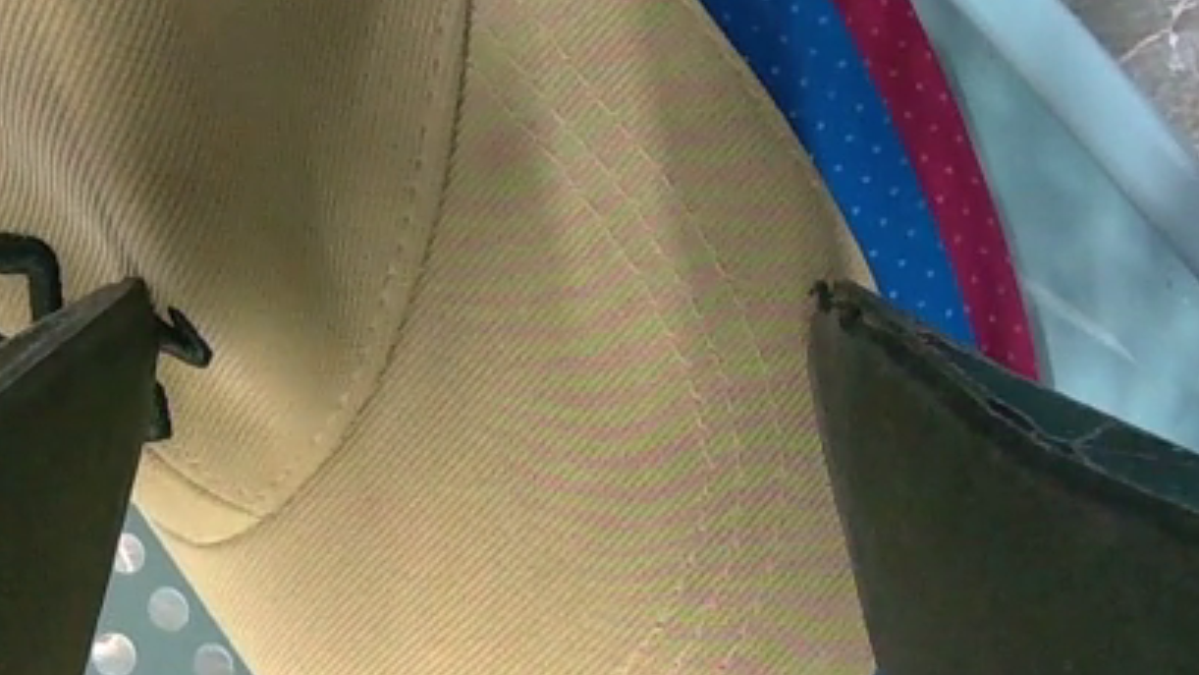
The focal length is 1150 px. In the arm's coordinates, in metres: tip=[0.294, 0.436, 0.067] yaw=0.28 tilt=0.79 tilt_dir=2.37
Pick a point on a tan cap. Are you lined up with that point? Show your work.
Tan cap: at (396, 119)
Going straight down, the gripper lands at: (477, 325)
Error right in the picture ≈ -0.009 m
Error up in the picture ≈ 0.027 m
Picture right, in the arm's axes = (cos(yaw), sin(yaw)) = (cos(0.28), sin(0.28)) = (0.961, 0.276)
Picture up, in the arm's axes = (-sin(yaw), cos(yaw)) = (-0.276, 0.961)
Move = error right * picture right + error up * picture up = -0.009 * (0.961, 0.276) + 0.027 * (-0.276, 0.961) = (-0.016, 0.023) m
New position = tip + move = (0.294, 0.436) + (-0.016, 0.023) = (0.278, 0.459) m
Length of the move = sqrt((-0.016)^2 + 0.023^2) = 0.028 m
Lined up (within 0.02 m)? 0.028 >= 0.02, so no
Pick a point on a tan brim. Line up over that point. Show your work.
Tan brim: at (555, 626)
Going straight down, the gripper lands at: (477, 325)
Error right in the picture ≈ 0.011 m
Error up in the picture ≈ -0.043 m
Picture right, in the arm's axes = (cos(yaw), sin(yaw)) = (cos(0.28), sin(0.28)) = (0.961, 0.276)
Picture up, in the arm's axes = (-sin(yaw), cos(yaw)) = (-0.276, 0.961)
Move = error right * picture right + error up * picture up = 0.011 * (0.961, 0.276) + (-0.043) * (-0.276, 0.961) = (0.022, -0.038) m
New position = tip + move = (0.294, 0.436) + (0.022, -0.038) = (0.316, 0.398) m
Length of the move = sqrt(0.022^2 + (-0.038)^2) = 0.044 m
Lined up to begin with (within 0.02 m)? 0.044 >= 0.02, so no
